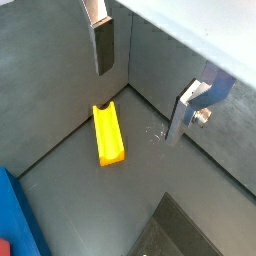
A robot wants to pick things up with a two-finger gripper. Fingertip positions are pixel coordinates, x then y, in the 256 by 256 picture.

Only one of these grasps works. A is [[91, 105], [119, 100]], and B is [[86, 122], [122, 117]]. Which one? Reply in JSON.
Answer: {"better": "B", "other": "misses"}

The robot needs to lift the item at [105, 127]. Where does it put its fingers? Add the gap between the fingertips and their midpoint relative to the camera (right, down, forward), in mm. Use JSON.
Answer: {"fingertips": [[91, 138], [123, 130]], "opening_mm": 68, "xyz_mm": [-37, 8, 336]}

